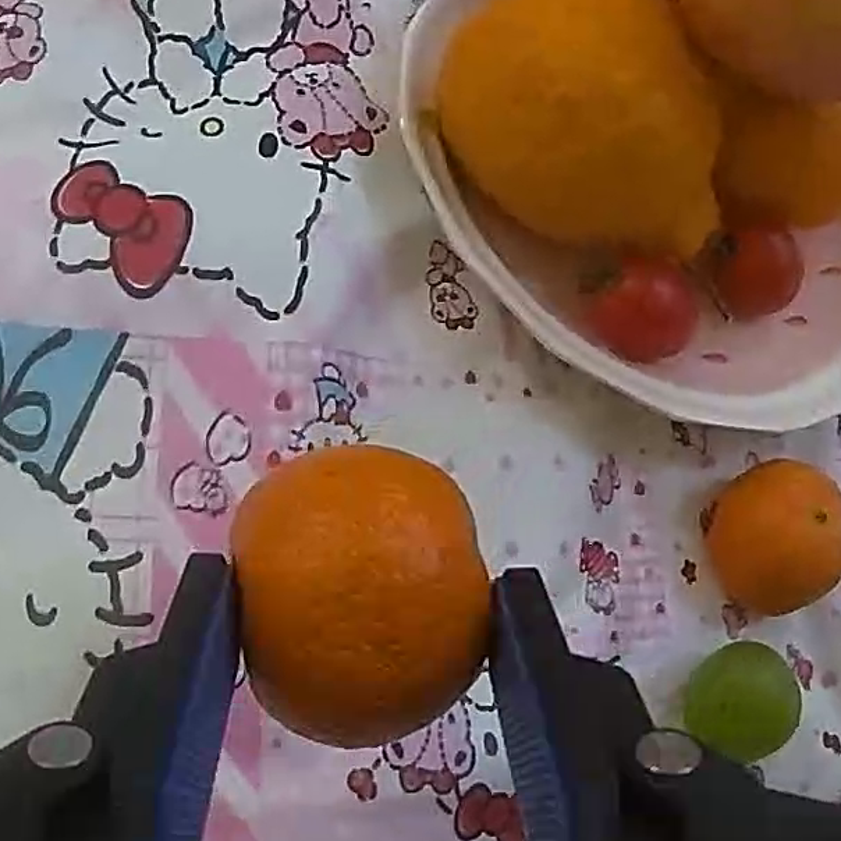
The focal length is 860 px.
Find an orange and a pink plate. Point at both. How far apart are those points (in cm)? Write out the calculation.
Orange: at (358, 568), depth ≈ 10.8 cm
Pink plate: at (815, 361), depth ≈ 25.7 cm
Offset in the image plane ≈ 15.4 cm
Depth offset = 25.7 − 10.8 = 14.9 cm
Total distance = √(offset in the image plane² + depth offset²) = √(15.4² + 14.9²) = 21.4 cm
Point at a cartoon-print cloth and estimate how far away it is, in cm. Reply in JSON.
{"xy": [49, 229], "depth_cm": 22.1}
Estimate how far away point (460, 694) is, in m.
0.11
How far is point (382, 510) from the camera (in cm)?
11.3
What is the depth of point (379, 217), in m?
0.25
